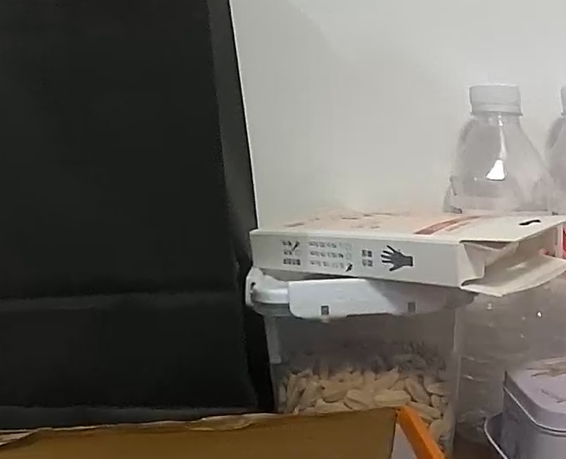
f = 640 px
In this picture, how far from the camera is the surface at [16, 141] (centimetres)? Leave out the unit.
31
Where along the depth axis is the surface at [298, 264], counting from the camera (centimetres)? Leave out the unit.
33
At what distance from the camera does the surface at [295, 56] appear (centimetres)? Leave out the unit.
41
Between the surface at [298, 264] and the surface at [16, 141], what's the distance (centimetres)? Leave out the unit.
16
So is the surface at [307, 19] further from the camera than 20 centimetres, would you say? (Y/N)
Y
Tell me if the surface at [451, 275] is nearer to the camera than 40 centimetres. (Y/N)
Y
